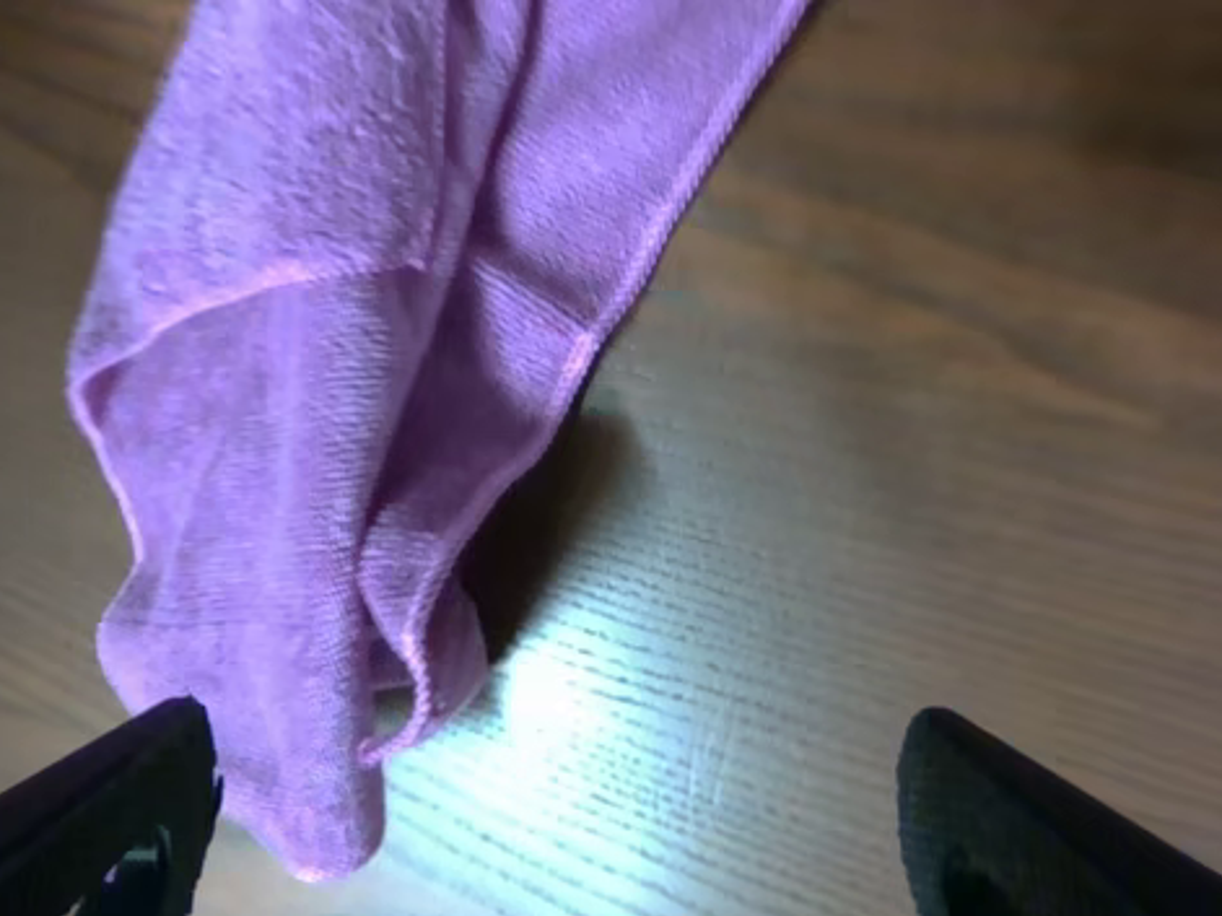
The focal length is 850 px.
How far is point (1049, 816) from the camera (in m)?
0.068
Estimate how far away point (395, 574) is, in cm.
17.9
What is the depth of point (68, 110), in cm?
24.7
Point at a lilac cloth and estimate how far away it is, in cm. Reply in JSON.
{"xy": [416, 172], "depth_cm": 18.5}
